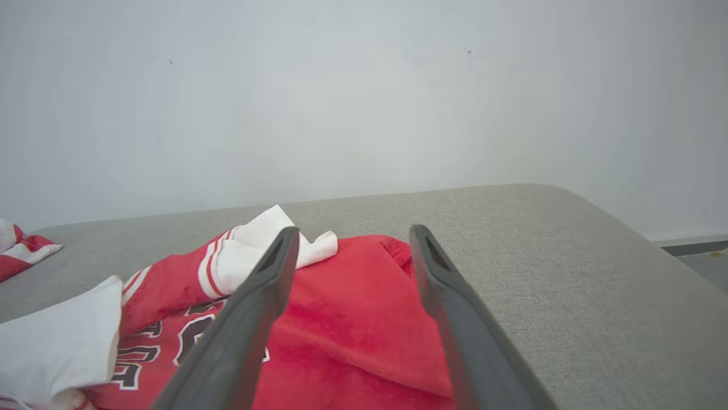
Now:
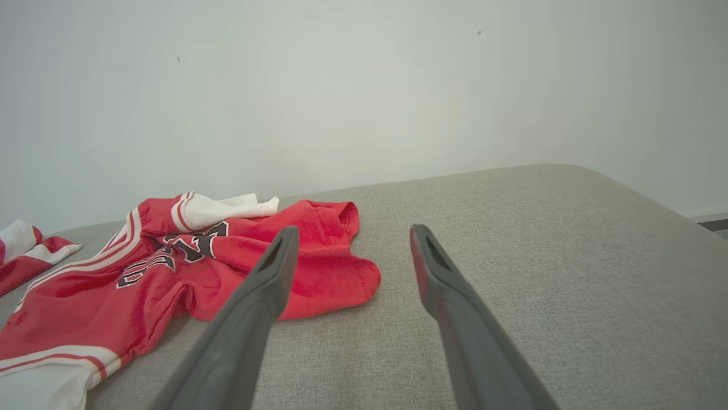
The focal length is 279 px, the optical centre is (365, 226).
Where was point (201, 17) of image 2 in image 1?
[195, 23]
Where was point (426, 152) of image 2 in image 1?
[414, 166]
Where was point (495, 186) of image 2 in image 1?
[475, 205]
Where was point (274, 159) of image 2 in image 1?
[264, 165]
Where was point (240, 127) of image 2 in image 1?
[230, 132]
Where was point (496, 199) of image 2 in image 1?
[474, 219]
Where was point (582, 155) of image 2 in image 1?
[567, 175]
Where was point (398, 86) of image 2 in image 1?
[389, 100]
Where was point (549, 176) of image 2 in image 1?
[529, 198]
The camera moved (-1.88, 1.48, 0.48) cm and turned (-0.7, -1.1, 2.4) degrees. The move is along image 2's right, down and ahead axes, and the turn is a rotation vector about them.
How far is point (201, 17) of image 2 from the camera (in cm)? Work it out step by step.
Same point in image 1: (195, 23)
Lens distortion: small
Corrected for the turn = (195, 23) rotated by (0.7, 1.1, -2.4) degrees = (192, 27)
Disparity in y = 27 - 17 = 10 px
Pixels from centre = 27 - 226 = -199 px
Depth = (focal length × move down - pixels from centre × move ahead) / disparity = (279 × 1.48 - (-199) × 0.48) / 10 = (412.92 - (-95.52)) / 10 = 508.44 / 10 = 50.8 cm
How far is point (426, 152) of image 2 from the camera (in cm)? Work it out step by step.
Same point in image 1: (414, 166)
Lens distortion: small
Corrected for the turn = (414, 166) rotated by (0.7, 1.1, -2.4) degrees = (417, 160)
Disparity in x = 417 - 426 = -9 px, too small to triangulate
Depth ≈ 61.7 cm
